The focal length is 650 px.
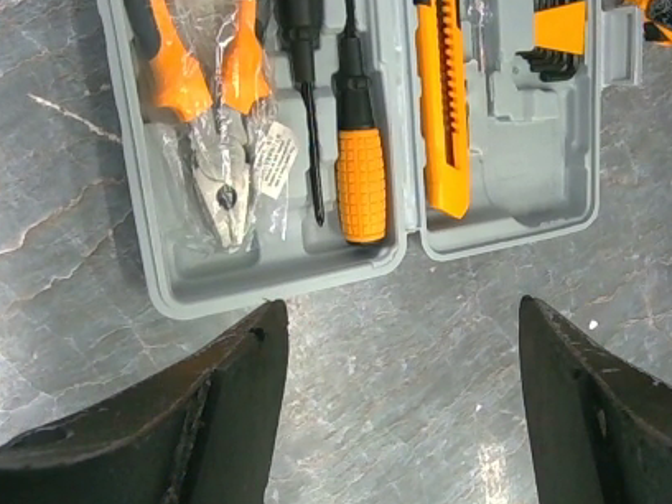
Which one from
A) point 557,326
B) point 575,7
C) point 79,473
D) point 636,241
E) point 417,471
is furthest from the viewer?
point 636,241

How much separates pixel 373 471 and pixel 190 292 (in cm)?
15.6

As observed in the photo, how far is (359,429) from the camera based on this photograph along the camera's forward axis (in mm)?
356

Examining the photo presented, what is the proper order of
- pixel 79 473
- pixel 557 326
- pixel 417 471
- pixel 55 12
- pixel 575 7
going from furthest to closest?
pixel 417 471
pixel 575 7
pixel 55 12
pixel 557 326
pixel 79 473

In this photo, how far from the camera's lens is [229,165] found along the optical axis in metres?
0.277

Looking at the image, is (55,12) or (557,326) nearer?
(557,326)

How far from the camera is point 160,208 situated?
0.905 ft

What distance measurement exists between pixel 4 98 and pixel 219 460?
21.5 centimetres

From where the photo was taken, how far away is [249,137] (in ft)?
0.904

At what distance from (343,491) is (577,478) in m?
0.285

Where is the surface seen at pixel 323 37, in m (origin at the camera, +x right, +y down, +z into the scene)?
(-0.005, -0.097, 0.289)

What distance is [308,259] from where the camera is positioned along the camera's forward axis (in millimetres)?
315

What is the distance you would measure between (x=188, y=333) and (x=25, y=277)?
0.234 ft

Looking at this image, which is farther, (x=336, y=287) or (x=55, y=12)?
(x=336, y=287)

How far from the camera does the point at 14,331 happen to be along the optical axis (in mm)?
280

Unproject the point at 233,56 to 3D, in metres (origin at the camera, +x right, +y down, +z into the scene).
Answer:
(-0.041, -0.079, 0.263)

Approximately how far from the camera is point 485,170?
347mm

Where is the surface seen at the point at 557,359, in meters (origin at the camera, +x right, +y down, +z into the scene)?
(0.037, 0.018, 0.106)

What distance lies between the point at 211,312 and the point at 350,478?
0.140m

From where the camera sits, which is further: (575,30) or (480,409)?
(480,409)

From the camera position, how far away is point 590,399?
0.288ft

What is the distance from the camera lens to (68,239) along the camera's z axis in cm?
28.0

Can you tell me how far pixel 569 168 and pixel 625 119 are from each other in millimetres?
60
